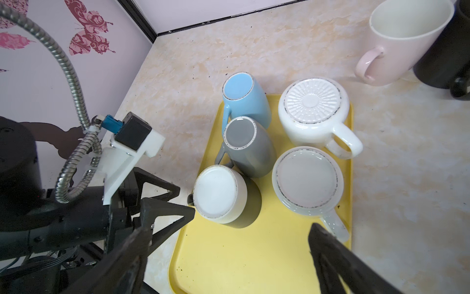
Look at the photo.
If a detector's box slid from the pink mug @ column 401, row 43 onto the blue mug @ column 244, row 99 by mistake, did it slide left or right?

Left

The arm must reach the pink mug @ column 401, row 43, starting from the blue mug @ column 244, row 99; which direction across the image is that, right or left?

Right

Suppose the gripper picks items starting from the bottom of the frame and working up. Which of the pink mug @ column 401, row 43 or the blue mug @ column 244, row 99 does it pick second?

The pink mug

